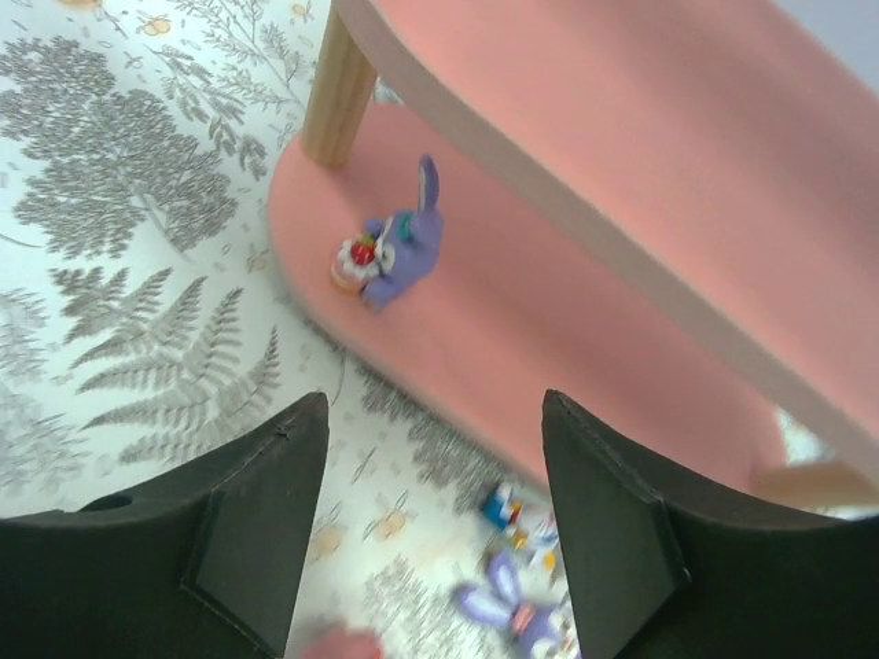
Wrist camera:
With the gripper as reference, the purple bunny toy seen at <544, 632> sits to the right.
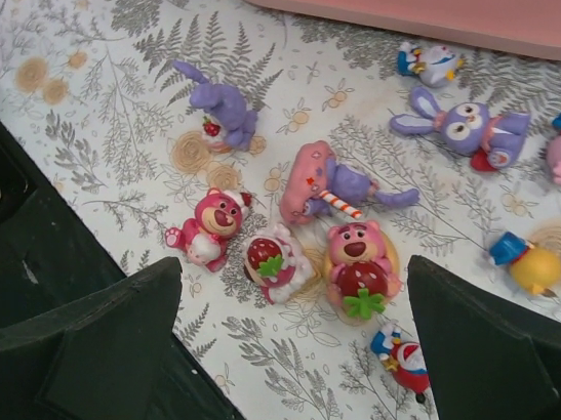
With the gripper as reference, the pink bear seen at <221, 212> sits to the left.
